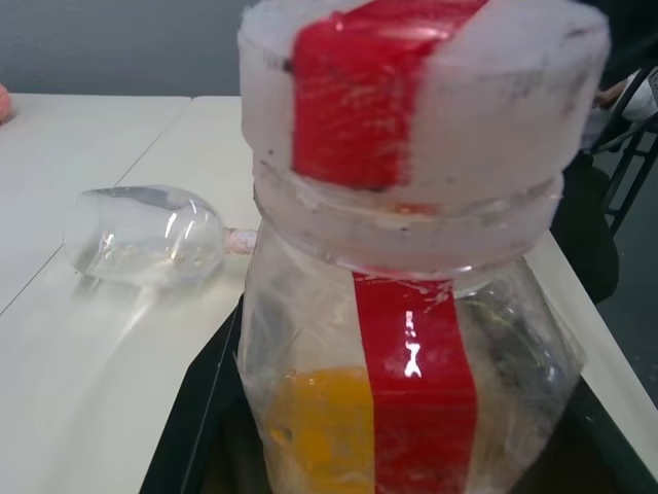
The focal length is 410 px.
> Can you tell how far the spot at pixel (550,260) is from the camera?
Maybe 313 mm.
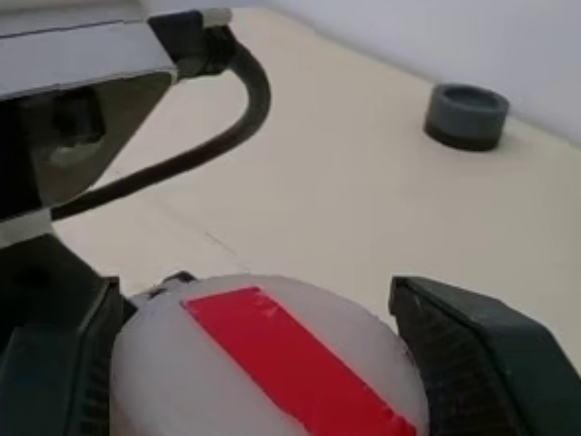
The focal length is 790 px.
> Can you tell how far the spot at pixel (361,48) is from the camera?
Maybe 896 mm.
